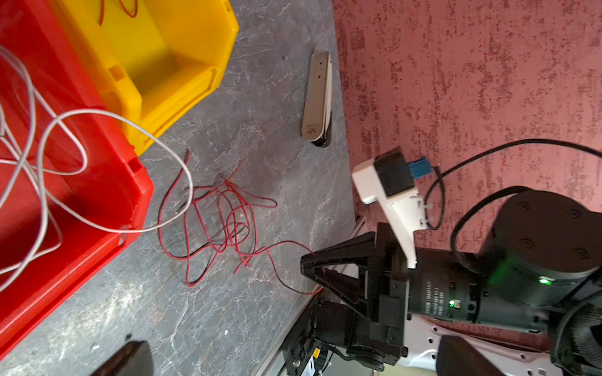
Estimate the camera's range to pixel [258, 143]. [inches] 15.7 inches
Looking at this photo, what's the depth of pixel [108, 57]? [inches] 6.1 inches
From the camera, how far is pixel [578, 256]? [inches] 7.5 inches
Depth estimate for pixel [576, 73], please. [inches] 20.4 inches
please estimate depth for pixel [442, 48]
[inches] 23.4 inches
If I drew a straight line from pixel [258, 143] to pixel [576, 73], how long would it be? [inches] 21.8 inches
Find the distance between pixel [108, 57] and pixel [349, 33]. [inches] 23.9 inches
